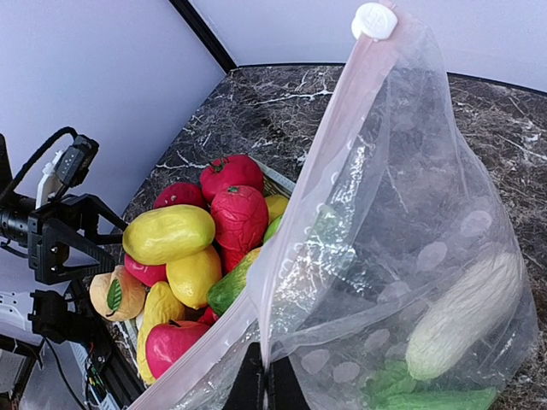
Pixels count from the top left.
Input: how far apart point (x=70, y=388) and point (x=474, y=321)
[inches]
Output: 28.6 inches.
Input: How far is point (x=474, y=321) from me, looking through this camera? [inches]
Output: 7.3 inches.
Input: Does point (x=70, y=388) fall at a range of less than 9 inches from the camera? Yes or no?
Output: No.
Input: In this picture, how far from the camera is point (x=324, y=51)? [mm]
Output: 571 millimetres.
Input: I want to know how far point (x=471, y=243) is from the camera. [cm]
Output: 22.9 centimetres.
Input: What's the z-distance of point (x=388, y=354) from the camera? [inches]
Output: 8.0 inches.
